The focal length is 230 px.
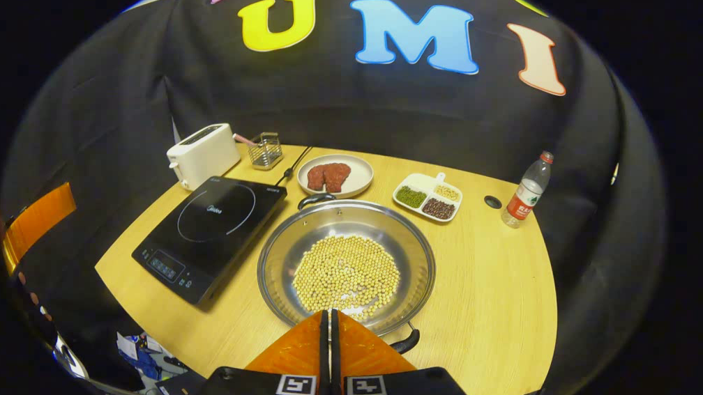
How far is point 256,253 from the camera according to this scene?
0.407 metres

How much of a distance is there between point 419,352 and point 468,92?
0.716 meters

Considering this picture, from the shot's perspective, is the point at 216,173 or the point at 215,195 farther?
the point at 216,173

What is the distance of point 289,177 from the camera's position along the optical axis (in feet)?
2.075

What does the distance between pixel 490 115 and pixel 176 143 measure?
47.91 inches

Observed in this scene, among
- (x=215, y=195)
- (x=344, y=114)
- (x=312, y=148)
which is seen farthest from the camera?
(x=312, y=148)

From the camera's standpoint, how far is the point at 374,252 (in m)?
0.378

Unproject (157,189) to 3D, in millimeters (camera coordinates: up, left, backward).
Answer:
(76, 928, -783)

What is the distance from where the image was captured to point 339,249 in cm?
38.6

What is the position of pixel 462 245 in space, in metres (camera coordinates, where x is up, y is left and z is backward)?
(-0.108, -0.238, -0.424)

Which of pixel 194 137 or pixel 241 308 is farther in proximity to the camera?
pixel 194 137

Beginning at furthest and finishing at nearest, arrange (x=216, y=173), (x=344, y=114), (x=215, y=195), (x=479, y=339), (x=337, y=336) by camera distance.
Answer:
(x=344, y=114), (x=216, y=173), (x=215, y=195), (x=479, y=339), (x=337, y=336)

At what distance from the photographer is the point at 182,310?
0.923ft

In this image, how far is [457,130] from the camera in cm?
61.6

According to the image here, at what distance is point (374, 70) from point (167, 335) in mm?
897

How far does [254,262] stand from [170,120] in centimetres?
85.7

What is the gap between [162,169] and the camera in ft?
2.630

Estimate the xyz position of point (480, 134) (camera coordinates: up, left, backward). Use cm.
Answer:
(23.3, -40.4, -59.3)

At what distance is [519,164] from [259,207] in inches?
31.10

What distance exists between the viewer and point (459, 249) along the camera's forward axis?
0.416 meters

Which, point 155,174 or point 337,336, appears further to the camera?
point 155,174

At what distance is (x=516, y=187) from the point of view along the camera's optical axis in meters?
0.602

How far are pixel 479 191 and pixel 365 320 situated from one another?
1.674ft
